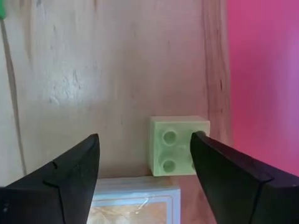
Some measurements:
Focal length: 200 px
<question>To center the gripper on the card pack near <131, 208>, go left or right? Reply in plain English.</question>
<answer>The answer is left.</answer>
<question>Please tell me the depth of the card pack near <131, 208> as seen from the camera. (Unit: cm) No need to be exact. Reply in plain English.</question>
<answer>About 11 cm from the camera.</answer>
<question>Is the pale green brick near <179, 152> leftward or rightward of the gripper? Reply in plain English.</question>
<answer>That's right.</answer>
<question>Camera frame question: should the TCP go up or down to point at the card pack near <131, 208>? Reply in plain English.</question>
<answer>That's a move down.</answer>
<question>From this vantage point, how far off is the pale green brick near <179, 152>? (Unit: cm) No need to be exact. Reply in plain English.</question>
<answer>The camera is 11 cm from the pale green brick near <179, 152>.</answer>
